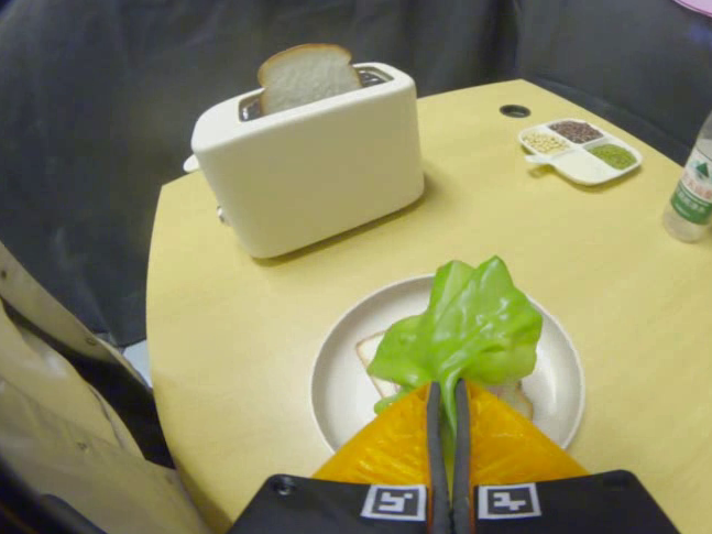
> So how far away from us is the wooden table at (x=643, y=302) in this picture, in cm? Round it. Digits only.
26
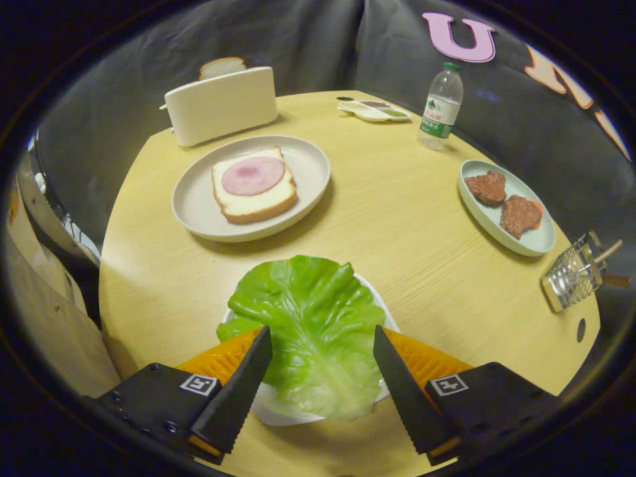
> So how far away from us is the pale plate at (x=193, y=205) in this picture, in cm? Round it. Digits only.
25
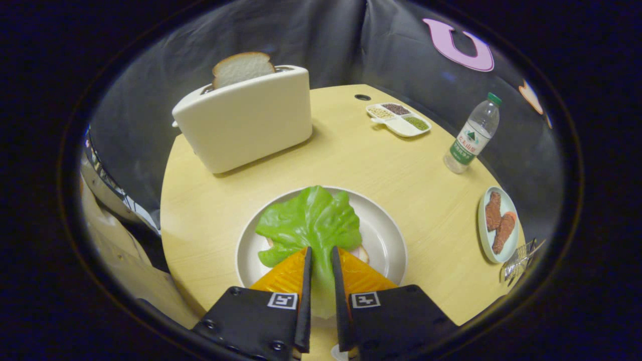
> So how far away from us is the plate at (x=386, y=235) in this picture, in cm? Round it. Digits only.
19
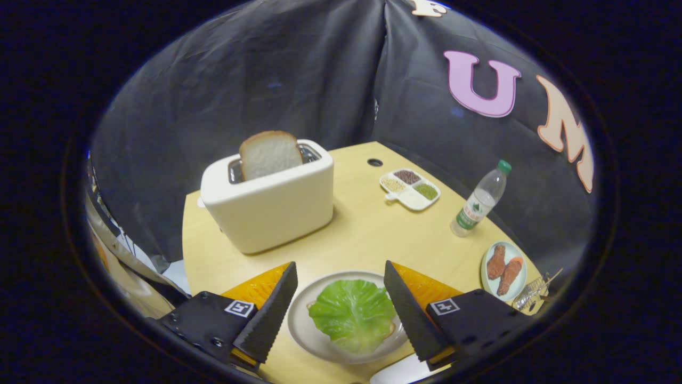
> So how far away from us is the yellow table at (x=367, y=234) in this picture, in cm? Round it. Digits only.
37
